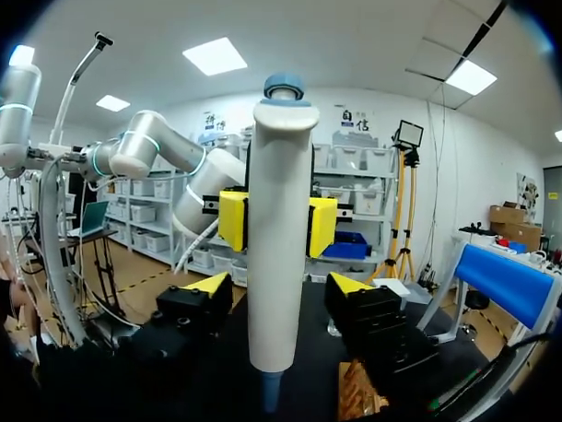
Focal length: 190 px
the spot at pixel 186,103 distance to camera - 2.75 metres.
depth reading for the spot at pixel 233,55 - 1.59 metres.
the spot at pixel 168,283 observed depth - 1.90 metres.
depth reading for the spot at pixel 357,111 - 2.16 metres.
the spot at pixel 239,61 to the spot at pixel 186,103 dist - 1.58 metres.
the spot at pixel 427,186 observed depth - 2.00 metres.
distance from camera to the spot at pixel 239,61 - 1.71 metres.
